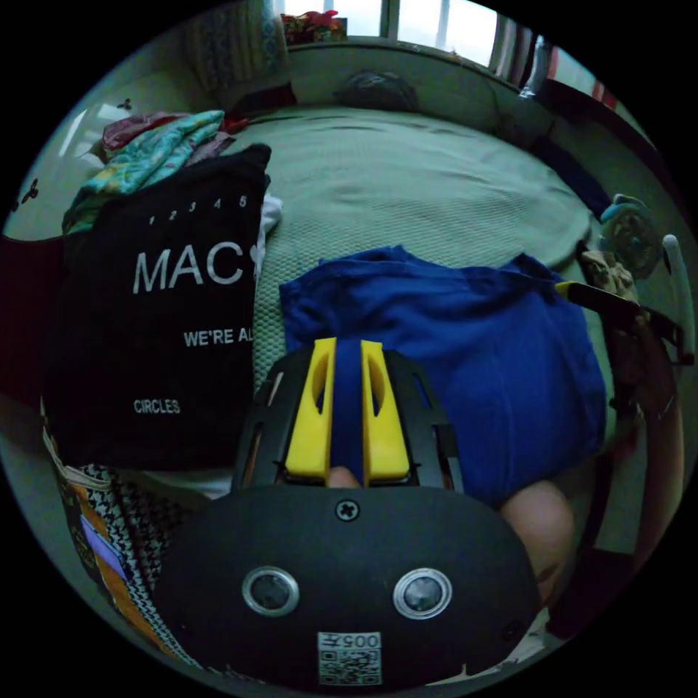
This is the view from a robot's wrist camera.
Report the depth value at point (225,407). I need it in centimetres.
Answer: 20.5
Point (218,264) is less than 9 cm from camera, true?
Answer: nope
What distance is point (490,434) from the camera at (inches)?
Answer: 8.5
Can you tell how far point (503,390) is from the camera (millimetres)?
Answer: 230
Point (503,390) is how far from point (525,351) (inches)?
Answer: 3.3
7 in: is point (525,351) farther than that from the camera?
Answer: yep
